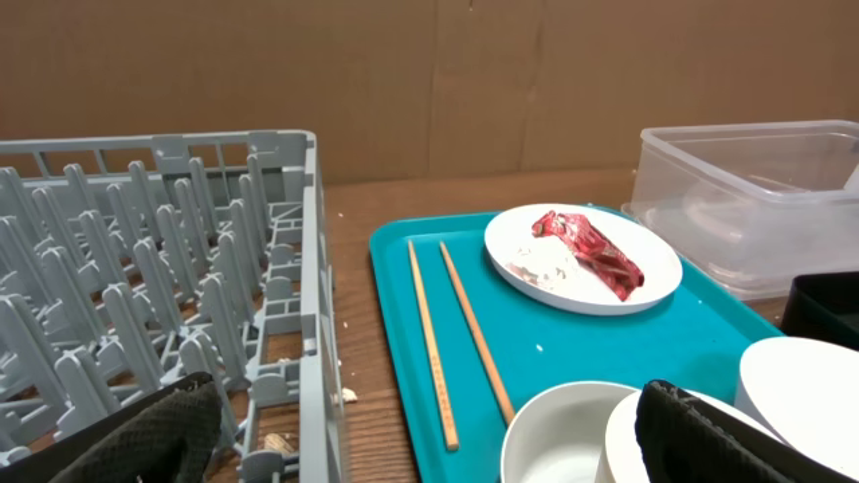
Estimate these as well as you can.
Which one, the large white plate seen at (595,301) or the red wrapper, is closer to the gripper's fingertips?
large white plate
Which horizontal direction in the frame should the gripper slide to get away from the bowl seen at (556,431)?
left
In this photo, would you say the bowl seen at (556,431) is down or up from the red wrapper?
down
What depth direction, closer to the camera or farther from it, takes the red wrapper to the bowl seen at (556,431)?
closer
